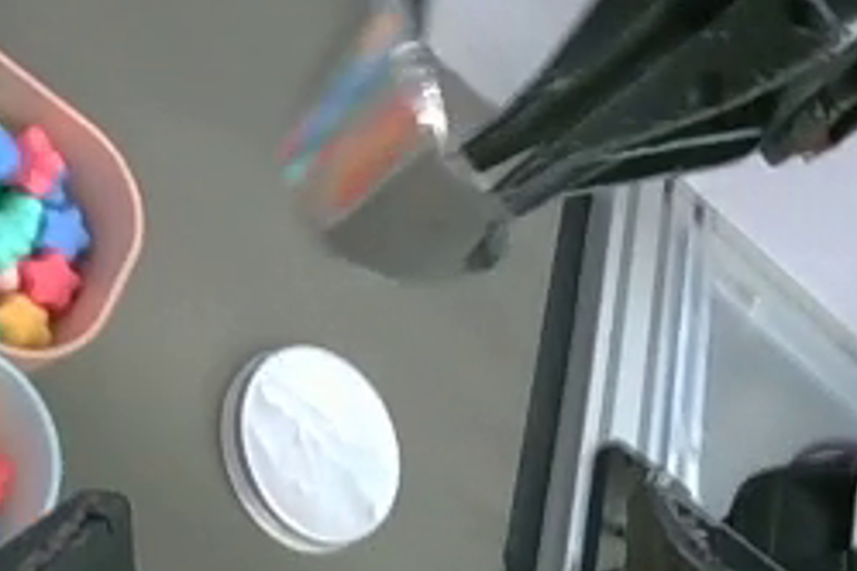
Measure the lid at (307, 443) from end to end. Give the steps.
Actual span ≈ 8.3 cm
Endpoints: (277, 351), (341, 543)
Span in the image = √((341 − 277)² + (543 − 351)²) = 202 px
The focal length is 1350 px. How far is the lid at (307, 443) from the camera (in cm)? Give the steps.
Depth = focal length × actual span / span in the image = 1350 × 8.3 / 202 = 55.5 cm
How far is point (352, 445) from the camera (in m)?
0.568
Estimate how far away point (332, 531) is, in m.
0.547
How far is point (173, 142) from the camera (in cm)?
57.0
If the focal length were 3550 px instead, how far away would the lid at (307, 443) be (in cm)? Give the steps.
Depth = focal length × actual span / span in the image = 3550 × 8.3 / 202 = 145.9 cm
